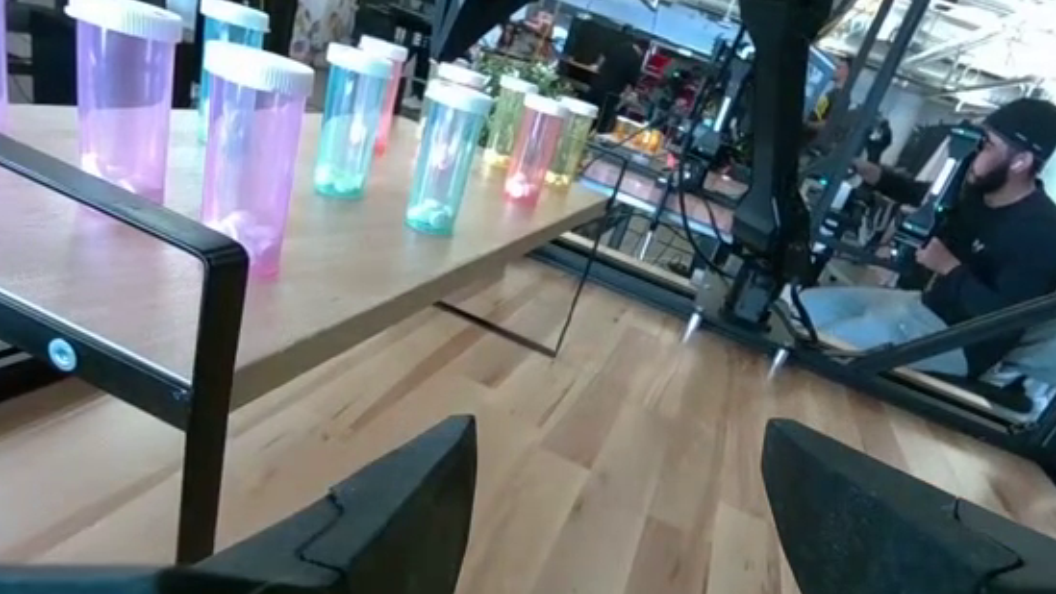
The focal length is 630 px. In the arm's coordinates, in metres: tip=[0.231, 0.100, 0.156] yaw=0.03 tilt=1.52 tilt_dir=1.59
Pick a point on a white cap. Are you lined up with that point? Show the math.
White cap: at (239, 64)
Spot straight below the gripper: below the image
Offset right in the image ≈ -0.112 m
Offset up in the image ≈ 0.079 m
Image right, in the arm's axes = (cos(yaw), sin(yaw)) = (cos(0.03), sin(0.03)) = (1.000, 0.030)
Image up, in the arm's axes = (-sin(yaw), cos(yaw)) = (-0.030, 1.000)
Move = offset right × image right + offset up × image up = -0.112 × (1.000, 0.030) + 0.079 × (-0.030, 1.000) = (-0.114, 0.076) m
New position = tip + move = (0.231, 0.100) + (-0.114, 0.076) = (0.117, 0.176) m
Distance to move = √((-0.114)² + 0.076²) = 0.137 m
Lined up (within 0.02 m)? 0.137 ≥ 0.02, so no
